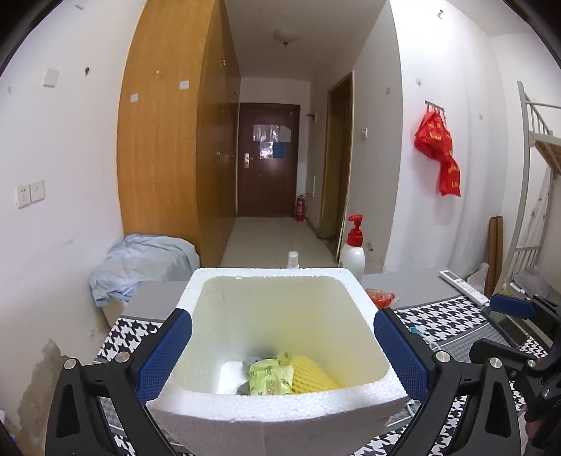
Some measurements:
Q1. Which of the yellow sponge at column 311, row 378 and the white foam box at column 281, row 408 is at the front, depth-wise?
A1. Closer: the white foam box

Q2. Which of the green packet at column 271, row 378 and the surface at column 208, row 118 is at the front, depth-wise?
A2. Closer: the green packet at column 271, row 378

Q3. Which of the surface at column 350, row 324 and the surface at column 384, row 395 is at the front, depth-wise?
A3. Closer: the surface at column 384, row 395

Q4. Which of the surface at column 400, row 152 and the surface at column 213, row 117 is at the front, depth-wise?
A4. Closer: the surface at column 400, row 152

